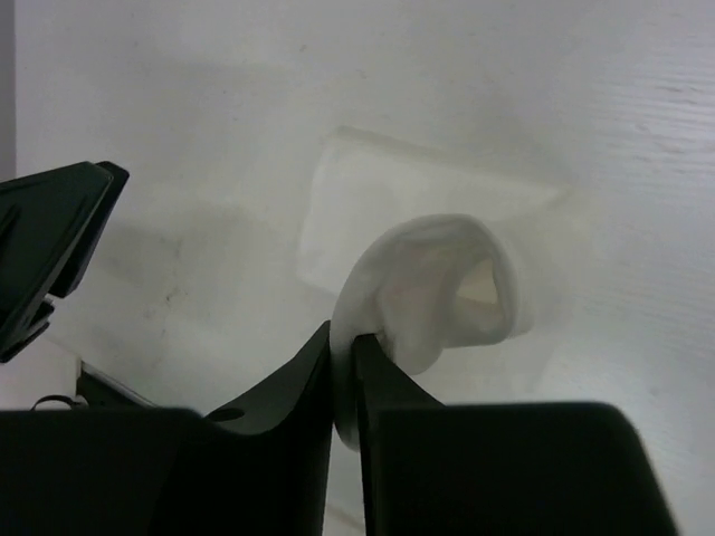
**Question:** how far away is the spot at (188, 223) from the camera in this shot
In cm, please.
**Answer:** 38.2

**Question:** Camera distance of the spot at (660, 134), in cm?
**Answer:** 21.3

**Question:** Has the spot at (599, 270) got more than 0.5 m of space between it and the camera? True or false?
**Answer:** False.

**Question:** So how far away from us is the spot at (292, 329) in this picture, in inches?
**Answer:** 13.4

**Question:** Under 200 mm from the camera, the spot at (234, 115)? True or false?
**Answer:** False.

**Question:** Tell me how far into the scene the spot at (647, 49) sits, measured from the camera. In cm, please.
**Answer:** 21.2

